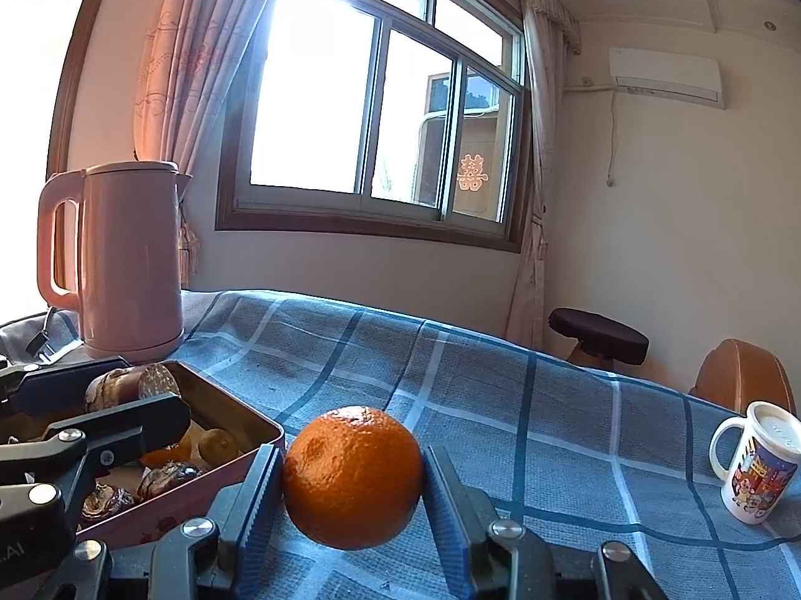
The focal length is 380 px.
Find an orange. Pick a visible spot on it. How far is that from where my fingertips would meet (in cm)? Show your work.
Where the fingertips would meet: at (351, 460), depth ≈ 12.9 cm
Orange: at (352, 472), depth ≈ 10.1 cm
Ahead = object depth - fingertip depth = 10.1 - 12.9 = -2.8 cm
Right of the fingertips ≈ 0.0 cm
Down from the fingertips ≈ -0.4 cm
Total distance = √(ahead² + right² + down²) = √((-2.8)² + 0.0² + (-0.4)²) = 2.8 cm
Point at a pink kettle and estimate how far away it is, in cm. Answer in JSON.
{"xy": [121, 228], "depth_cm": 35.1}
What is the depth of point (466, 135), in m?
1.776
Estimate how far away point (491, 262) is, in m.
2.030
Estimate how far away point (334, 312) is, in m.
0.463
